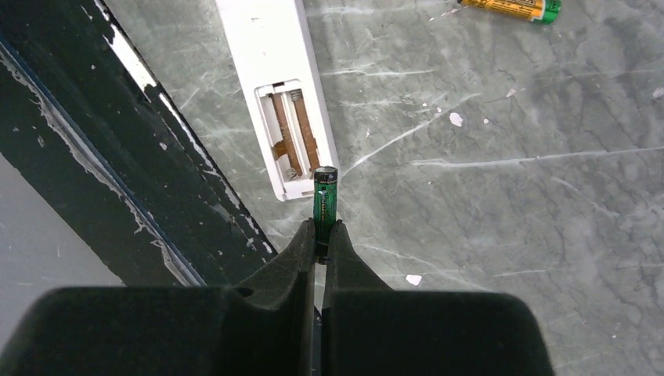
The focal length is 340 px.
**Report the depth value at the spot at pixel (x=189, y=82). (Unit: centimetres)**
about 18.4 centimetres

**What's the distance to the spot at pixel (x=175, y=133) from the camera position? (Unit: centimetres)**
about 19.7 centimetres

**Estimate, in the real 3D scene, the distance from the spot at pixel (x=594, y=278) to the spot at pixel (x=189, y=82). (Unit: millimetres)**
about 267 millimetres

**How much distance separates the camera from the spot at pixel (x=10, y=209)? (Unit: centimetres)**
about 22.9 centimetres

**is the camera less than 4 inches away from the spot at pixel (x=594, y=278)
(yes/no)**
no

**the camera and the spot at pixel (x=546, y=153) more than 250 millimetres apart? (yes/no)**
no

